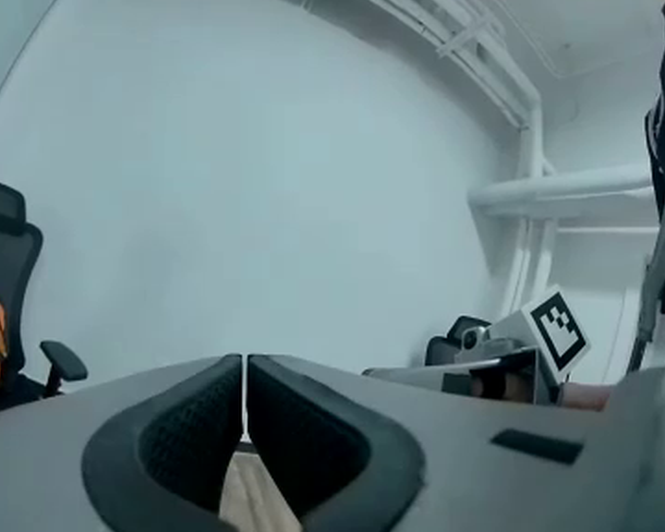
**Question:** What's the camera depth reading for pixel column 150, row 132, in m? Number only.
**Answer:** 1.02

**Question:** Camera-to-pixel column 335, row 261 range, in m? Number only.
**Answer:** 1.60

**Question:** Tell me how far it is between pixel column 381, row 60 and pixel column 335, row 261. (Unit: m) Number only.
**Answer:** 1.42

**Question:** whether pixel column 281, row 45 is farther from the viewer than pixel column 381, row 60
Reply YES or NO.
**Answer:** NO

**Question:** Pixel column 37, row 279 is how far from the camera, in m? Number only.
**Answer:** 0.83

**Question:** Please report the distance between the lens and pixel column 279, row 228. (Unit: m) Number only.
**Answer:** 1.42

